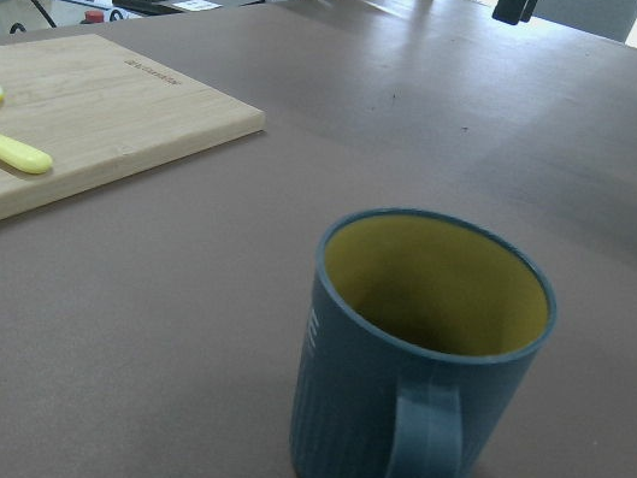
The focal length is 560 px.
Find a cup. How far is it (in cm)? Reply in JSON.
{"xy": [434, 316], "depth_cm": 23.8}
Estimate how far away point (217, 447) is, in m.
0.229
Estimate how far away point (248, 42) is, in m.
0.703
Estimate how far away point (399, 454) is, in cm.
14.7
